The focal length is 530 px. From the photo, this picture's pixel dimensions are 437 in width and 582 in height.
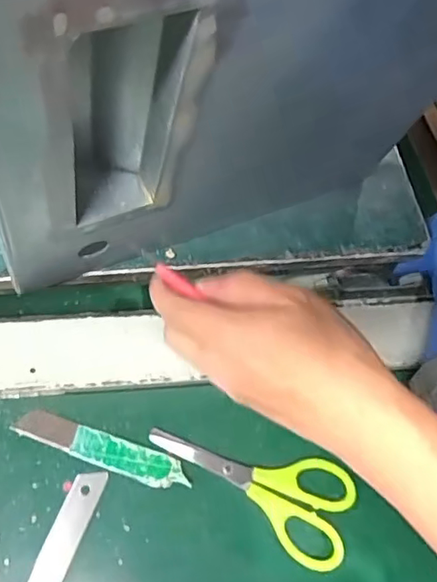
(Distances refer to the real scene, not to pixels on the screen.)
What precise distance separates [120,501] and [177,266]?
16.6 centimetres

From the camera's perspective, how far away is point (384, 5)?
9.48 inches

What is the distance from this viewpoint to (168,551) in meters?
0.332

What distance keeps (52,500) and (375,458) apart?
0.644 feet

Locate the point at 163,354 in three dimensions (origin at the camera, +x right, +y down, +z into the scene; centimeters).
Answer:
(-3.9, 4.2, 36.2)

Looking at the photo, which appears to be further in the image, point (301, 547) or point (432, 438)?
point (301, 547)

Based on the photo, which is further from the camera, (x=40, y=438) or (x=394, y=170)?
(x=394, y=170)

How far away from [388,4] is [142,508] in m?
0.304

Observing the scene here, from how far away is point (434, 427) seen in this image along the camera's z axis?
225 mm

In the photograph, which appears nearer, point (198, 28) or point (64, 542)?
point (198, 28)

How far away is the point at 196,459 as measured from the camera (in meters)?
0.350

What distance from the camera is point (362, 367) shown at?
0.234 meters

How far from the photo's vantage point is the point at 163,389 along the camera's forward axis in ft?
1.200

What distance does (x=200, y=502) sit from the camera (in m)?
0.344

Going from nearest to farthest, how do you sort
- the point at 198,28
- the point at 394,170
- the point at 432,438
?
the point at 198,28 → the point at 432,438 → the point at 394,170

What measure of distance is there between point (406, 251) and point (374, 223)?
0.033m

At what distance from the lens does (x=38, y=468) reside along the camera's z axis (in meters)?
0.329

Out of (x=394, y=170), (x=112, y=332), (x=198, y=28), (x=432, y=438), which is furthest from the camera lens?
(x=394, y=170)

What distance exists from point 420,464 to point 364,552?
0.519ft

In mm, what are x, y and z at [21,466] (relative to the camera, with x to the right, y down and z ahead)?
(-123, 108, 327)

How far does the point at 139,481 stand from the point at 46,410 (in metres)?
0.074

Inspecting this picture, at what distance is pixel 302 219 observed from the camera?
447 mm

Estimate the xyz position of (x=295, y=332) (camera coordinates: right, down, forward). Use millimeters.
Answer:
(31, 16, 235)
